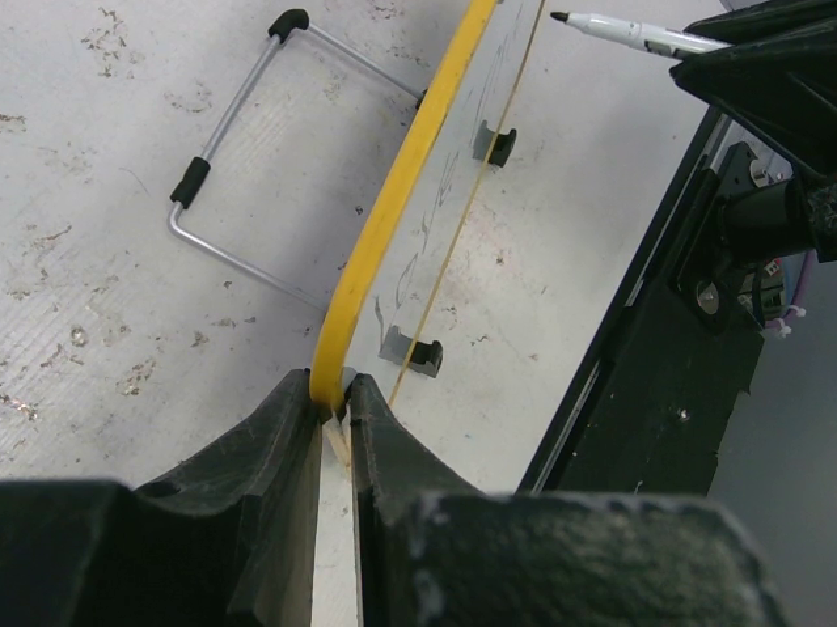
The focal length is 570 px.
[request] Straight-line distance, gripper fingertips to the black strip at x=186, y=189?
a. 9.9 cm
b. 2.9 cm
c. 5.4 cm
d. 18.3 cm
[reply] d
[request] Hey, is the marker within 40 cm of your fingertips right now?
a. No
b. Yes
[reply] b
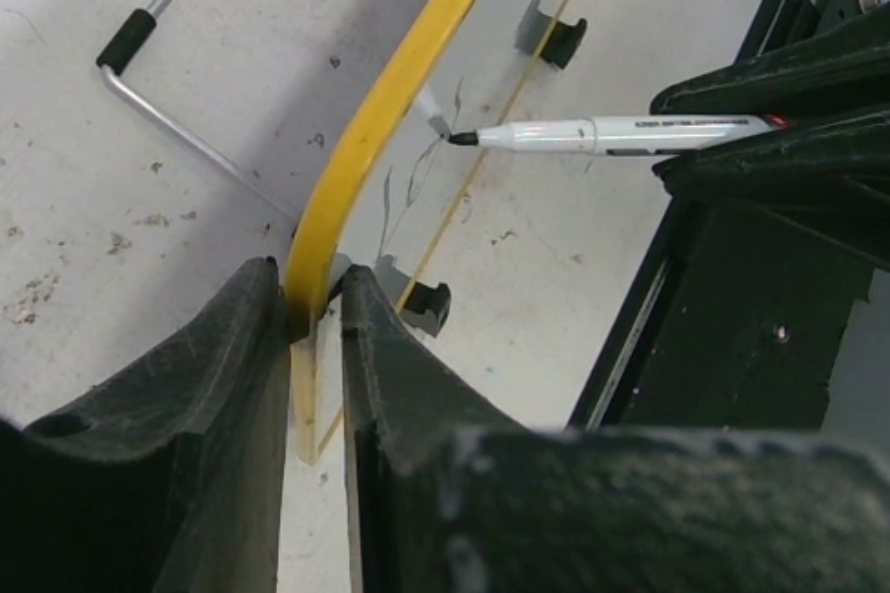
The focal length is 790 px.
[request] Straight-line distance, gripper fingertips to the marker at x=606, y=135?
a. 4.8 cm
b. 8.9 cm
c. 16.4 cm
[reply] b
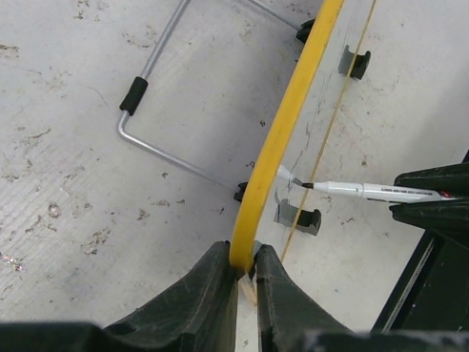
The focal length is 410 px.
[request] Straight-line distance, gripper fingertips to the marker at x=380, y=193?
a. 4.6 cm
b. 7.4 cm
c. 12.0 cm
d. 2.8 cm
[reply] c
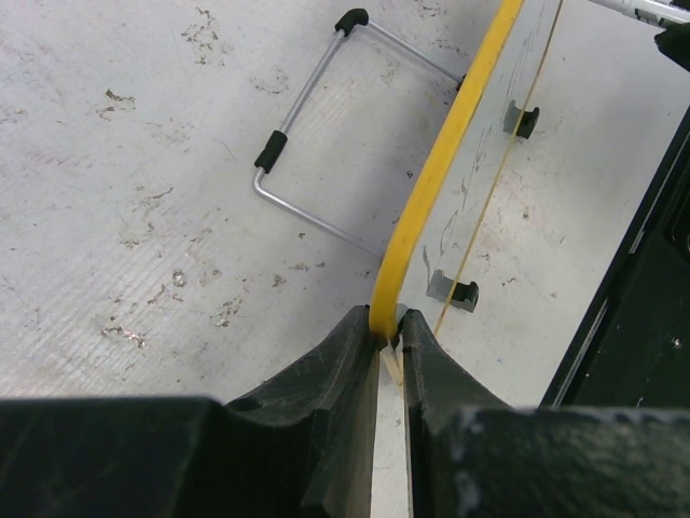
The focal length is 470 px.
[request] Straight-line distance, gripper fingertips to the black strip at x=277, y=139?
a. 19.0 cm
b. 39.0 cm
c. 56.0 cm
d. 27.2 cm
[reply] a
